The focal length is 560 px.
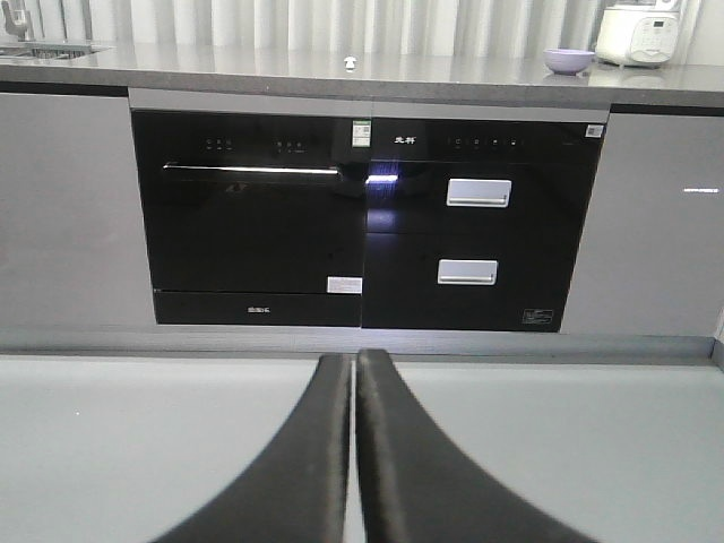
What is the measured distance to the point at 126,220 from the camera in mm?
1481

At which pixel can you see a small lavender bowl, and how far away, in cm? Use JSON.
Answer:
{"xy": [567, 59], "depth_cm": 150.7}

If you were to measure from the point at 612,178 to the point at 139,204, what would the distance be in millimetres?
1219

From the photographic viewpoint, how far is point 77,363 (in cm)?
162.6

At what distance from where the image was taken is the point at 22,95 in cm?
133.7

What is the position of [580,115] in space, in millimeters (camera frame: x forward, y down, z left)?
(1402, -330, -573)

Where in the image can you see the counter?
[226,62]

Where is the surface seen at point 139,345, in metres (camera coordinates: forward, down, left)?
(1.674, 0.280, 0.610)

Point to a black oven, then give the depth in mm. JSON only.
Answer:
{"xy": [250, 215], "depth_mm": 1489}

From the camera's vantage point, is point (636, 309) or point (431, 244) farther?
point (636, 309)

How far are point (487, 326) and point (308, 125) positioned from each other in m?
0.787

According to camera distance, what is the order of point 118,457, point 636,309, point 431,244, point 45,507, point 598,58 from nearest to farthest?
point 45,507
point 118,457
point 431,244
point 636,309
point 598,58

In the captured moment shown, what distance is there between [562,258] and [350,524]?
0.897 meters

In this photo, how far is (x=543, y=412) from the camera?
59.54 inches

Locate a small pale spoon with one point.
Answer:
(351, 62)

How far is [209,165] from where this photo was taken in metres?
1.433

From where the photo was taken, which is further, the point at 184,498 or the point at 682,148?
the point at 682,148

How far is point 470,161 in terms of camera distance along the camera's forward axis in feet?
4.755

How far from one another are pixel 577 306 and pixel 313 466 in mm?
1711

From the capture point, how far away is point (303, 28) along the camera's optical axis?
6.316 ft

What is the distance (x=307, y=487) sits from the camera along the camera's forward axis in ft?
0.233

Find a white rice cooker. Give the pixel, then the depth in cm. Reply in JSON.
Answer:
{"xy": [638, 36], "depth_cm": 171.4}
